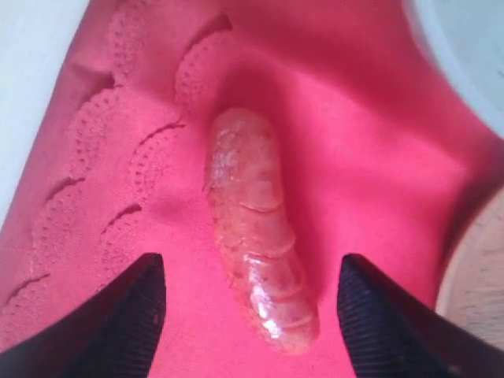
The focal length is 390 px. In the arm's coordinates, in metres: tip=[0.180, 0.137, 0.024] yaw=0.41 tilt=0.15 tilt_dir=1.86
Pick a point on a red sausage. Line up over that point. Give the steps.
Red sausage: at (254, 235)
Where the gripper would land: (253, 265)
Offset right in the image ≈ 0.000 m
Offset up in the image ≈ 0.010 m
Image right, in the arm's axes = (cos(yaw), sin(yaw)) = (cos(0.41), sin(0.41)) = (0.917, 0.399)
Image up, in the arm's axes = (-sin(yaw), cos(yaw)) = (-0.399, 0.917)
Move = offset right × image right + offset up × image up = 0.000 × (0.917, 0.399) + 0.010 × (-0.399, 0.917) = (-0.004, 0.009) m
Target = tip + move = (0.180, 0.137) + (-0.004, 0.009) = (0.176, 0.146) m
Length of the move = √((-0.004)² + 0.009²) = 0.010 m
Already lined up (within 0.02 m)? 0.010 < 0.02, so yes
